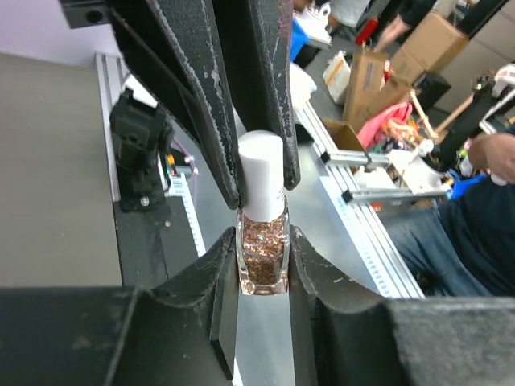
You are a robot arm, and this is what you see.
Tell me which is smaller in real life, the small glitter nail polish bottle or the white cap at (260, 148).
The white cap.
Should the white cap at (260, 148) go down or up in the frame in order to reach the small glitter nail polish bottle?
Down.
